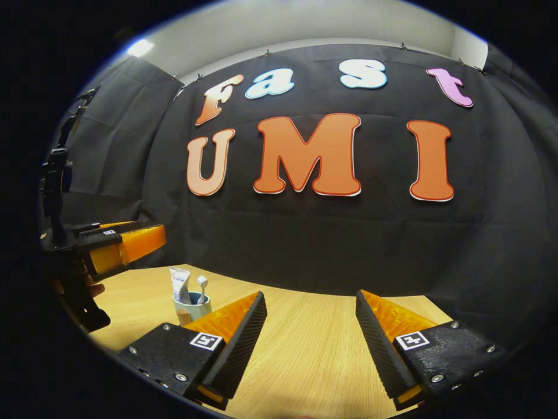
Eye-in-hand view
[request] camera to the spot at pixel (298,124) distance pls
[reply] Estimated at 579mm.
[request] Please tell me the depth of the spot at pixel (345,131) as seen from the camera.
[reply] Its depth is about 511mm.
[request] How far off is the spot at pixel (332,301) from whoever took this picture?
[reply] That's 507mm.
[request] depth check: the spot at pixel (242,142) vs the spot at pixel (181,216), which is farther
[reply] That would be the spot at pixel (181,216).
[request] What's the z-distance of the spot at pixel (340,99) from the camera?
[reply] Somewhere near 513mm.
[request] What depth would a depth sensor at the camera report for the spot at pixel (346,259)?
[reply] Around 534mm.
